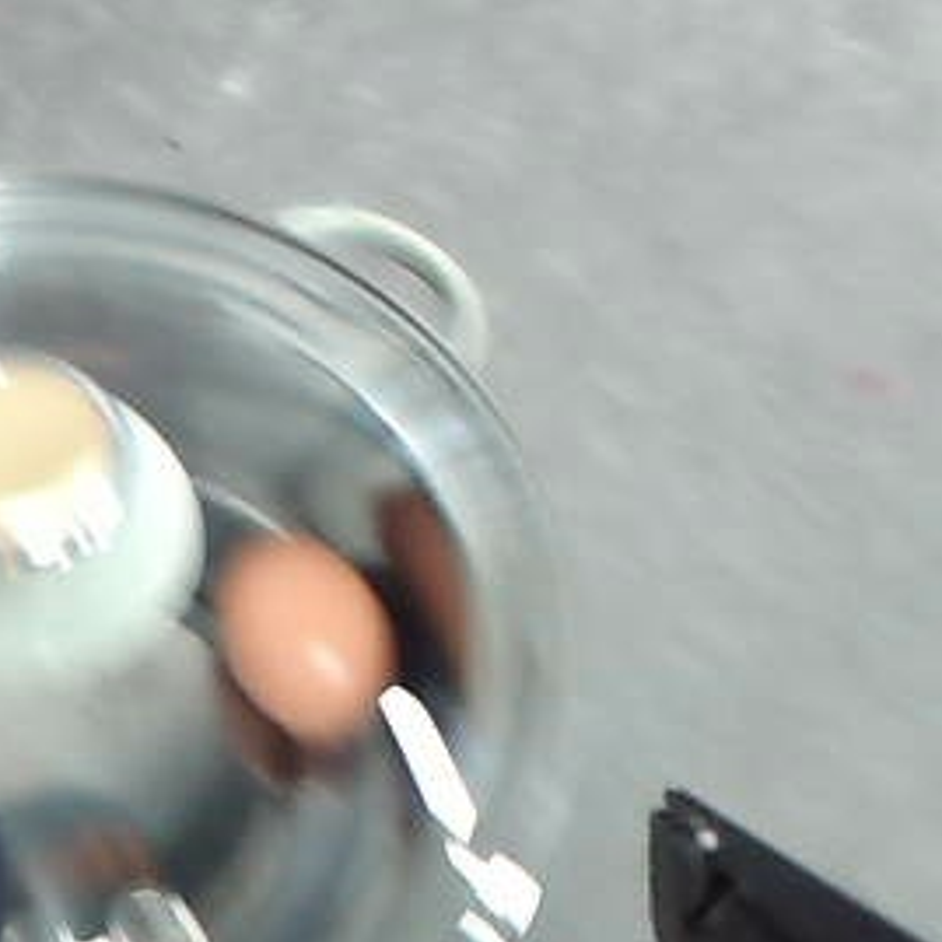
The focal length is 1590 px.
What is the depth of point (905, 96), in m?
0.658
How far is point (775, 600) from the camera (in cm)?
52.7
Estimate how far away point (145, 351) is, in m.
0.417
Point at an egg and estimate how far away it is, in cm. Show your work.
Location: (302, 614)
Endpoints: (230, 561), (374, 705)
Span in the image = sqrt((374 - 230)**2 + (705 - 561)**2) = 204 px
True span ~ 5.6 cm
Distance from the camera = focal length * true span / span in the image = 1590 * 5.6 / 204 = 43.6 cm
